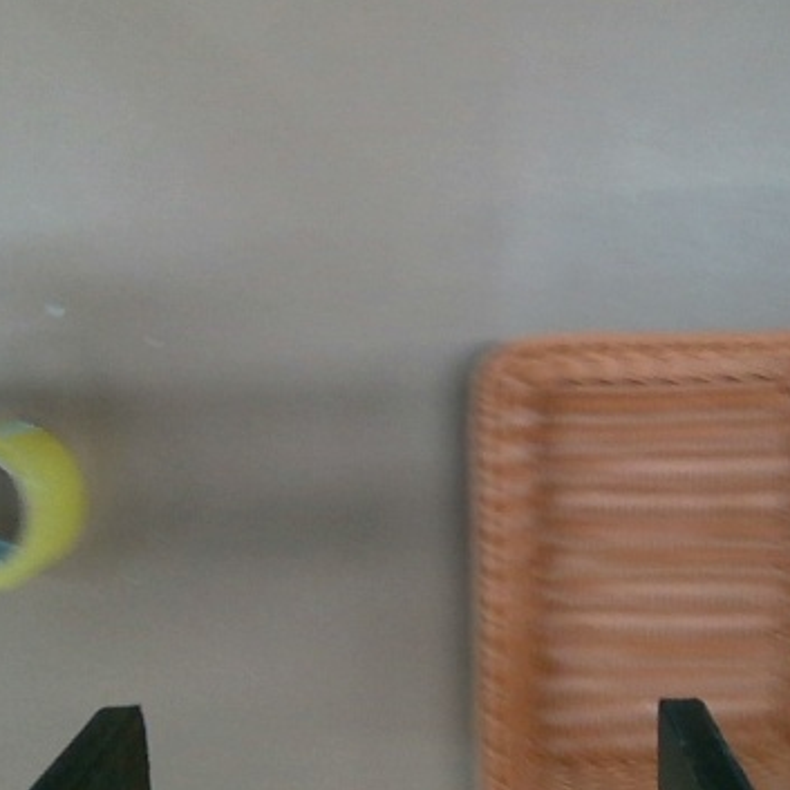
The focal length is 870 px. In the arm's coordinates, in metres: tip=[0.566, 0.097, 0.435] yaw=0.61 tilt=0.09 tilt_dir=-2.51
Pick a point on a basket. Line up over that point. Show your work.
Basket: at (676, 488)
Spot straight below the gripper: (494, 425)
Error right in the picture ≈ 0.120 m
Error up in the picture ≈ -0.050 m
Picture right, in the arm's axes = (cos(yaw), sin(yaw)) = (cos(0.61), sin(0.61)) = (0.820, 0.573)
Picture up, in the arm's axes = (-sin(yaw), cos(yaw)) = (-0.573, 0.820)
Move = error right * picture right + error up * picture up = 0.120 * (0.820, 0.573) + (-0.050) * (-0.573, 0.820) = (0.127, 0.028) m
Target = tip + move = (0.566, 0.097) + (0.127, 0.028) = (0.693, 0.125) m
Length of the move = sqrt(0.127^2 + 0.028^2) = 0.130 m
Lined up to begin with (within 0.02 m)? 0.130 >= 0.02, so no
